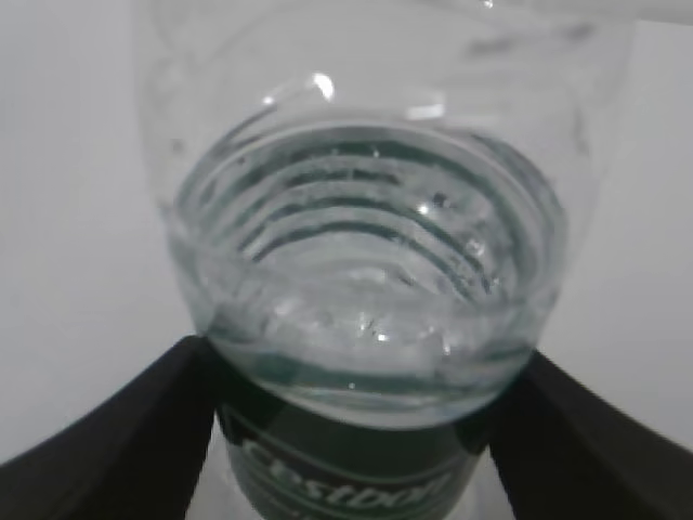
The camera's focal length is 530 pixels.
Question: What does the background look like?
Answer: A plain, pale grey surface

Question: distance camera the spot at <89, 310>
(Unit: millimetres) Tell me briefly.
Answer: It's 178 mm away.

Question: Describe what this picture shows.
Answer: A clear plastic bottle with liquid inside and a dark green label with white lettering is seen close up between two dark gripper fingers, against a plain pale background.

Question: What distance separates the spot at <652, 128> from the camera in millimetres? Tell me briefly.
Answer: Depth: 264 mm.

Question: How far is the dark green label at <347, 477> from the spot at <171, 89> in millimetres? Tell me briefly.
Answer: That's roughly 256 mm.

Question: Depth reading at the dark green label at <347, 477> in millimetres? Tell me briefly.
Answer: About 79 mm from the camera.

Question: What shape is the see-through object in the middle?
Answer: It is round and roughly cylindrical, narrowing toward the bottom of the picture.

